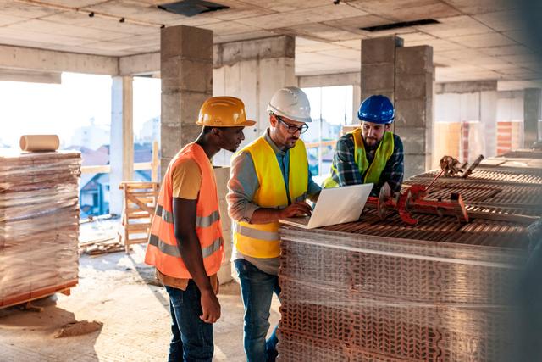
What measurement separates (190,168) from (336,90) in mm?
22308

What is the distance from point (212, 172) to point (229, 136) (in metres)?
0.24

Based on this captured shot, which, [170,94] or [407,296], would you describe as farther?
[170,94]

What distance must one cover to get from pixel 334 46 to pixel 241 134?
10.8 m

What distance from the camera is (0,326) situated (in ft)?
20.4

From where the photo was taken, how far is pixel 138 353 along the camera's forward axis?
543cm

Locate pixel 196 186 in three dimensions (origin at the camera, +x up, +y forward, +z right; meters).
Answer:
(-0.03, 2.97, -0.40)

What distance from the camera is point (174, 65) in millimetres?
9312

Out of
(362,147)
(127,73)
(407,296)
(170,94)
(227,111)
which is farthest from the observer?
(127,73)

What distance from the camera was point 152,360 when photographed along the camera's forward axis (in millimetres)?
5254

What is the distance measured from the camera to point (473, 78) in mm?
22281

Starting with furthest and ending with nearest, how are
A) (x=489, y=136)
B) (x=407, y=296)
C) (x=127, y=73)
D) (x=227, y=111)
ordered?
(x=489, y=136)
(x=127, y=73)
(x=227, y=111)
(x=407, y=296)

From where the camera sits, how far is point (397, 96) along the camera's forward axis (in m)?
11.8

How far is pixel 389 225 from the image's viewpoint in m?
2.78

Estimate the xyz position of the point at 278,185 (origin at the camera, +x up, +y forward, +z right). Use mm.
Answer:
(-26, 3400, 44)

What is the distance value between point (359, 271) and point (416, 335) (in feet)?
1.17

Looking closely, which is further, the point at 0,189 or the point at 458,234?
the point at 0,189

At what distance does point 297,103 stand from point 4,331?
4.60 m

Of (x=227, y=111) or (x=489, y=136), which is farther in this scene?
(x=489, y=136)

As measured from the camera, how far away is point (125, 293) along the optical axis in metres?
7.63

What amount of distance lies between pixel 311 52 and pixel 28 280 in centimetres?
1012

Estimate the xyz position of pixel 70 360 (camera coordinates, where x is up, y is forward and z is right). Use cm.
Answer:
(-171, 525, -190)

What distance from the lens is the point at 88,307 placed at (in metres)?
7.00
